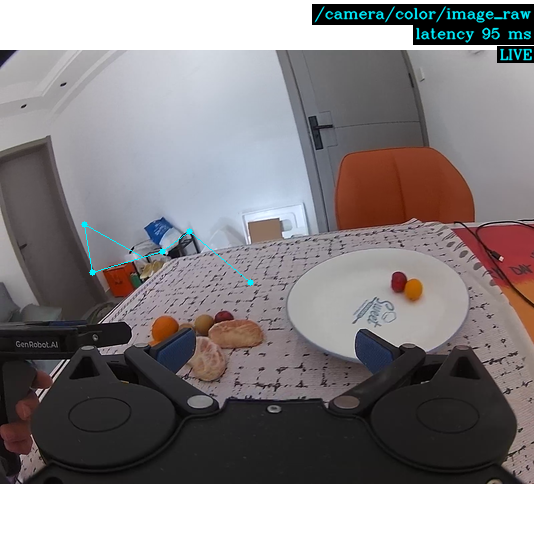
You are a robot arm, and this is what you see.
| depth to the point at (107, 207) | 202 centimeters |
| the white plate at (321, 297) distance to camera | 31 centimeters |
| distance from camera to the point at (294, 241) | 54 centimeters |
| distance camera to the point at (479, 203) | 89 centimeters |
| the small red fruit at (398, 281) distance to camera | 28 centimeters |
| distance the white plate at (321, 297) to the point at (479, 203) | 117 centimeters |
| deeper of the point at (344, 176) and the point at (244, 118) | the point at (244, 118) |
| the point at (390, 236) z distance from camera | 44 centimeters |
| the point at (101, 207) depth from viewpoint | 203 centimeters |
